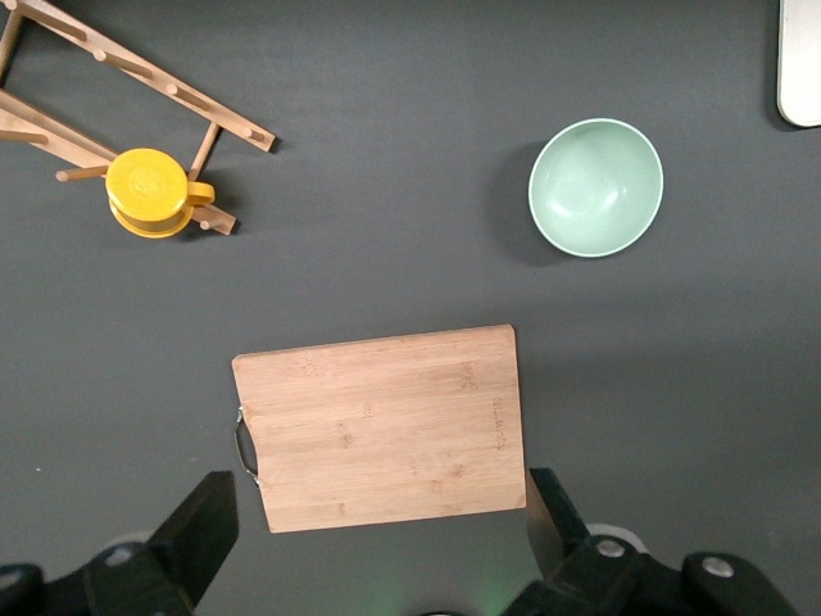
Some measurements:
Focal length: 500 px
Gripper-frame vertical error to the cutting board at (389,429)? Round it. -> 11 centimeters down.
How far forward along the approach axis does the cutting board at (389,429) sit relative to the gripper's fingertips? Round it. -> Around 43 centimeters.
